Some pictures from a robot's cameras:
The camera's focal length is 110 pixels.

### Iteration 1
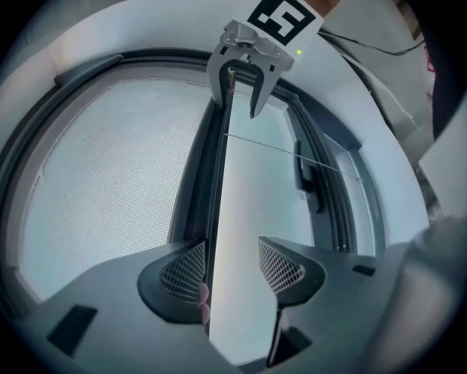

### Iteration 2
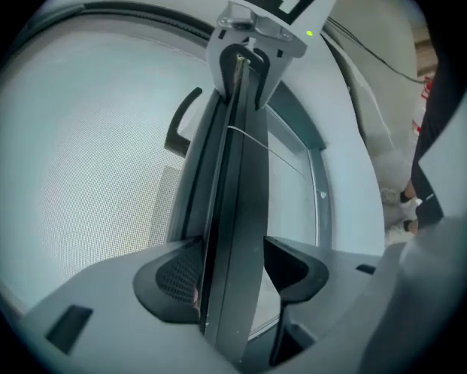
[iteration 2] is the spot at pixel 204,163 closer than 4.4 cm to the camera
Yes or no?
no
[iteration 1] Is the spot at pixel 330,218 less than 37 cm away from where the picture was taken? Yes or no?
yes
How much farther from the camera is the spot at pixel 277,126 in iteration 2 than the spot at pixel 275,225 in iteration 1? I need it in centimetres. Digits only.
29
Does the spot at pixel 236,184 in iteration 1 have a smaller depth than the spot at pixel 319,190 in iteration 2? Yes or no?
yes
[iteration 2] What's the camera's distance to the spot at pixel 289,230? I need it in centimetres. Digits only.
41
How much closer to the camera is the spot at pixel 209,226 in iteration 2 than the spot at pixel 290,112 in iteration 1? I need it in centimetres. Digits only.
26
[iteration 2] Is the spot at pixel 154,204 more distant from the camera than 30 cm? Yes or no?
no
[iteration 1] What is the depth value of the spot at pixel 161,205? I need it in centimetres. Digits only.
16
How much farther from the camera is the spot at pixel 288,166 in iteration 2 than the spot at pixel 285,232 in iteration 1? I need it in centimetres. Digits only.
28
